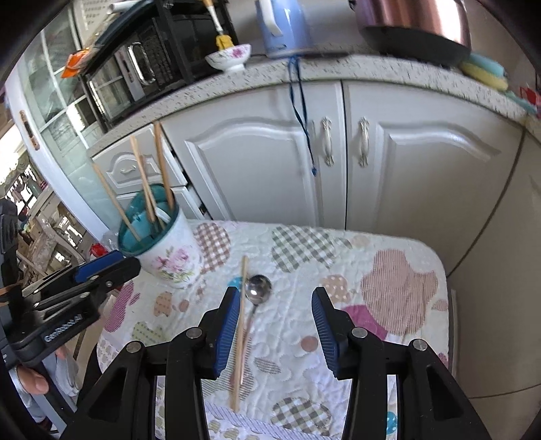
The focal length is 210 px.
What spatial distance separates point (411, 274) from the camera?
254 mm

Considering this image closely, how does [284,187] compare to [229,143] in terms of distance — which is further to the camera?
[284,187]

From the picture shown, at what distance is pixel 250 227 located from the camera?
0.39 metres

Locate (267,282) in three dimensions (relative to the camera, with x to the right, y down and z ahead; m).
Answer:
(-0.007, 0.060, 0.291)

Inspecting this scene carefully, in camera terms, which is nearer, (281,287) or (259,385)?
(259,385)

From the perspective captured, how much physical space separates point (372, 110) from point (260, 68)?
0.693 ft

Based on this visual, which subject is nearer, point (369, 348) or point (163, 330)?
point (369, 348)

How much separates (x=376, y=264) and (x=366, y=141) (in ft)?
0.78

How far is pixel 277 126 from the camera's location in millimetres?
385

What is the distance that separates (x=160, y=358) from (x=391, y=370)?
0.09m

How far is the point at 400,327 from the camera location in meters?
0.22

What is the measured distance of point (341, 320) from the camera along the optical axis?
0.09 metres

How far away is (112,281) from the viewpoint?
0.13m

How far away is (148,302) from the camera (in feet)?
1.07

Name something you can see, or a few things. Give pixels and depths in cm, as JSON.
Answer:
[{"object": "quilted counter", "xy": [389, 257], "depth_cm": 28.0}]

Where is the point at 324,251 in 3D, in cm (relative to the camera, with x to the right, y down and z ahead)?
(7.9, 1.7, 31.4)

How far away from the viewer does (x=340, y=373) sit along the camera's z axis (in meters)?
0.07

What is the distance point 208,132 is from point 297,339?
1.516ft
